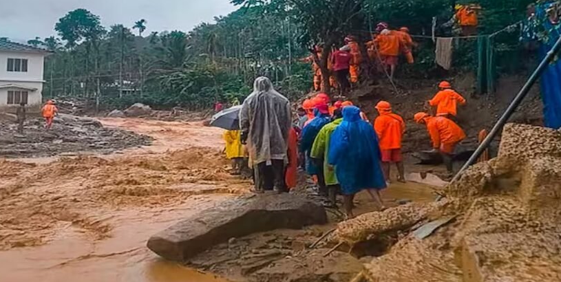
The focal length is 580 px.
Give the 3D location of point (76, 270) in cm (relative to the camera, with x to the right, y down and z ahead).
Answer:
(-193, 123, 546)

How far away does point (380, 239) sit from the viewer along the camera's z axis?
4.05m

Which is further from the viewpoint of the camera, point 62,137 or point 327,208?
point 62,137

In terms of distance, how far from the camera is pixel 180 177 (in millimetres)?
11967

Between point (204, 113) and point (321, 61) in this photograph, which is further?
point (204, 113)

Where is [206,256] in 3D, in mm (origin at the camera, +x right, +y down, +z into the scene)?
(-721, 1125, 5619)

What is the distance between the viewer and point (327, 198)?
8007 millimetres

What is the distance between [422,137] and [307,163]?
15.2ft

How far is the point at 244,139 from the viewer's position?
7600mm

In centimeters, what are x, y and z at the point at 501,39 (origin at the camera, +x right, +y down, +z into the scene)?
(467, -215, 1240)

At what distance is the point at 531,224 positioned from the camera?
2.93 meters

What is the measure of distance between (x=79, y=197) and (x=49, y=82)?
45089mm

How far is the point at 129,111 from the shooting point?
4088 cm

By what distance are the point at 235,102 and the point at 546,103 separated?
88.7 ft

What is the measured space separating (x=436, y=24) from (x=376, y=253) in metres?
11.9

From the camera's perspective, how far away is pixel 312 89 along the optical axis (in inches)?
785

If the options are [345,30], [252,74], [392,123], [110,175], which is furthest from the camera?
[252,74]

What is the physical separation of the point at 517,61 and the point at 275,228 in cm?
826

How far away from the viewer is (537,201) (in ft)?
10.1

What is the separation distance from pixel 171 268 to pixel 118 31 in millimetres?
51837

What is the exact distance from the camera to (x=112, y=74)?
4819 centimetres

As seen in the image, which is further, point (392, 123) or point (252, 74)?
point (252, 74)

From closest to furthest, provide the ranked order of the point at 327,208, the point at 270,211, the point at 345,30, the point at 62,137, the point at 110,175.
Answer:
1. the point at 270,211
2. the point at 327,208
3. the point at 110,175
4. the point at 345,30
5. the point at 62,137
